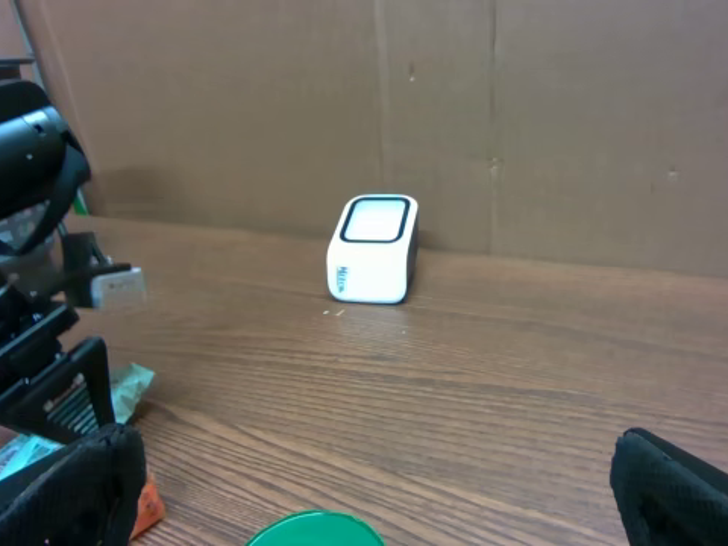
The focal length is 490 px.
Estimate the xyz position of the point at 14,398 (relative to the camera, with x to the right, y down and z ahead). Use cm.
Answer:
(-19.6, 7.0, 28.0)

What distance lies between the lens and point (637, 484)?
8.4cm

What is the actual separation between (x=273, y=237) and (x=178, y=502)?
500 millimetres

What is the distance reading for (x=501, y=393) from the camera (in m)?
0.390

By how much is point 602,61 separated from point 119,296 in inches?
19.82

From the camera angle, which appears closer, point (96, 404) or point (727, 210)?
point (96, 404)

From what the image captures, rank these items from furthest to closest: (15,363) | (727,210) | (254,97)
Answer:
(254,97) > (727,210) > (15,363)

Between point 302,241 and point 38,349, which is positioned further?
point 302,241

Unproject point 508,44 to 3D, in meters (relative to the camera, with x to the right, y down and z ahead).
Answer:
(0.159, -0.251, 0.532)

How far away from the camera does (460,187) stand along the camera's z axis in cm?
62.6

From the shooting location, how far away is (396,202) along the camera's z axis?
0.581 m

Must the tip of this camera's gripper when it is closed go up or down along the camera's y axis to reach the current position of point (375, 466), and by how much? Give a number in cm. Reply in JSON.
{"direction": "down", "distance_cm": 9.7}

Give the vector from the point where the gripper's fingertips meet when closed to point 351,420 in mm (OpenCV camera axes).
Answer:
(-12, 79, 282)

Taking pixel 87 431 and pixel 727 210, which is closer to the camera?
pixel 87 431

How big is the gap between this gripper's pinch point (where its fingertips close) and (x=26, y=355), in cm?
27.1

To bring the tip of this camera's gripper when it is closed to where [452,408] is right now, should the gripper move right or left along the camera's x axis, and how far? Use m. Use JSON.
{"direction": "right", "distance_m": 0.066}

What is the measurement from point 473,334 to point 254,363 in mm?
210

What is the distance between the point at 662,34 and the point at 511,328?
12.72 inches

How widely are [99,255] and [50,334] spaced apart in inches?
3.00

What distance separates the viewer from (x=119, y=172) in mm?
924

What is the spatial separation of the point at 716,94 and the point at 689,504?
537 millimetres

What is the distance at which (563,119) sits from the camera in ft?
1.762

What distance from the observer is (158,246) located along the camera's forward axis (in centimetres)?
78.7

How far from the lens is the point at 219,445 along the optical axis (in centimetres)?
36.6

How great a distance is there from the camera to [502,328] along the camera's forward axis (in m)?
0.477

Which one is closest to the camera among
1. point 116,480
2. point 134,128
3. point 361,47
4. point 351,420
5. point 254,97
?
point 116,480

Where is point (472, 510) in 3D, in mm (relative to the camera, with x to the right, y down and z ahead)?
(66, 144, 296)
